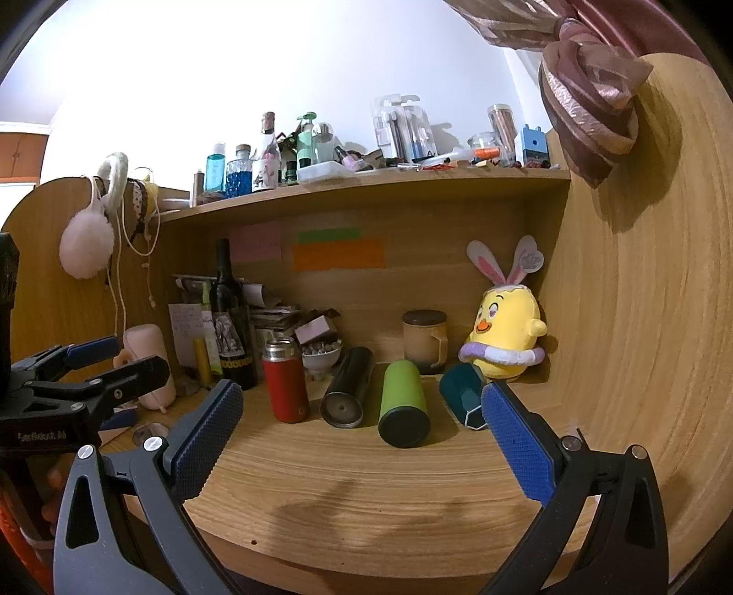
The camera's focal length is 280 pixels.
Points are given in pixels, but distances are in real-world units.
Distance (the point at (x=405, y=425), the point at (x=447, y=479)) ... 9 centimeters
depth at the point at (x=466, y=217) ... 56 centimeters
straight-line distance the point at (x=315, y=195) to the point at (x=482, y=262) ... 36 centimeters
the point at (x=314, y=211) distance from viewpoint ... 58 centimeters
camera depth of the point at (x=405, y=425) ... 33 centimeters
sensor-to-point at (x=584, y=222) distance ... 30 centimeters
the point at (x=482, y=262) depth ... 54 centimeters
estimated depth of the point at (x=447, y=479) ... 27 centimeters
